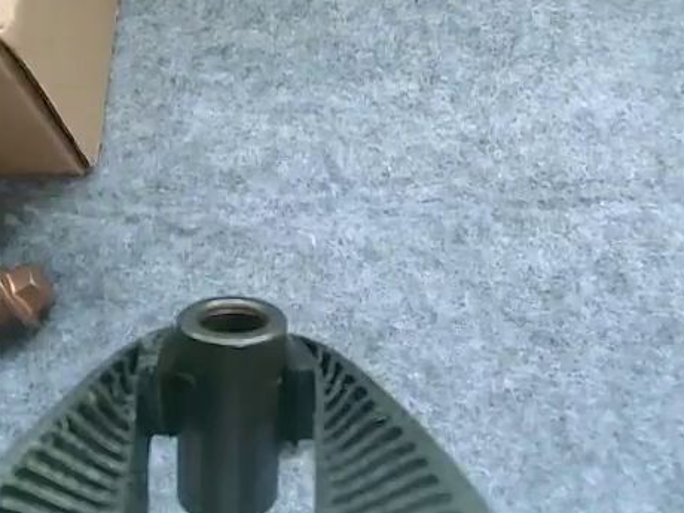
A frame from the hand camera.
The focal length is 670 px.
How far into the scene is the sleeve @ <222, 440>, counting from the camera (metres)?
0.108

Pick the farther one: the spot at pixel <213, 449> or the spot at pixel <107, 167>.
spot at pixel <107, 167>

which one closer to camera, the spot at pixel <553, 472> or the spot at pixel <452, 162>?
spot at pixel <553, 472>

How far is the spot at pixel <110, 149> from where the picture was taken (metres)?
0.225

